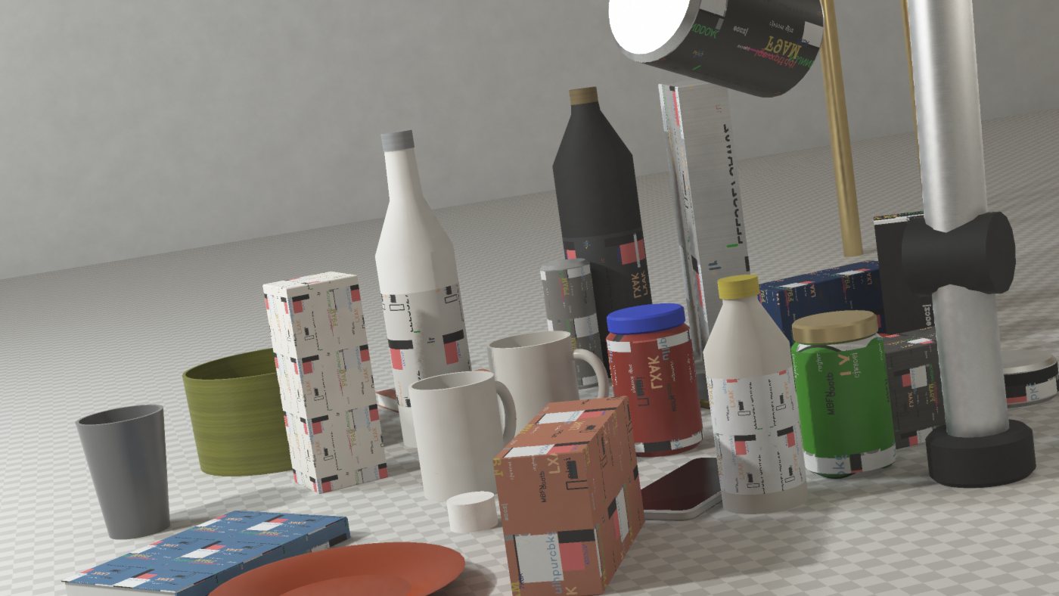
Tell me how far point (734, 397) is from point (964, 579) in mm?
257

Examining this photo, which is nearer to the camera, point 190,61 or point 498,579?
point 498,579

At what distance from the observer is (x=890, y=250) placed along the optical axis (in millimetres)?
1680

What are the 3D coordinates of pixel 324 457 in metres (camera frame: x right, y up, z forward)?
(-0.182, -0.142, 1.592)

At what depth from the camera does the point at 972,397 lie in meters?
1.318

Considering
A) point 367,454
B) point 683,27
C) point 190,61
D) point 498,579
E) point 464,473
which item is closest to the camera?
point 683,27

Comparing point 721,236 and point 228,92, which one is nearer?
point 721,236

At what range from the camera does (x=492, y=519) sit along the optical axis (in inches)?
55.02

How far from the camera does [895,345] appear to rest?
1478mm

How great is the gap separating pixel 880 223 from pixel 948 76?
395 mm

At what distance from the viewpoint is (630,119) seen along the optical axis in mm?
4617

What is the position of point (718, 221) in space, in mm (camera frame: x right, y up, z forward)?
(193, 79, 1841)

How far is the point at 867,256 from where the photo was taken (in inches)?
102.09

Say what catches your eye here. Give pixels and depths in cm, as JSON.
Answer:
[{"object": "can", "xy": [573, 310], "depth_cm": 188.6}, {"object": "box", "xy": [569, 498], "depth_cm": 118.2}]

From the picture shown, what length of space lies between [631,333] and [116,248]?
117.50 inches

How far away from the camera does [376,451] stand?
1614 mm

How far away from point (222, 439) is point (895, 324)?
0.646m

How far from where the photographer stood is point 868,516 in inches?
50.54
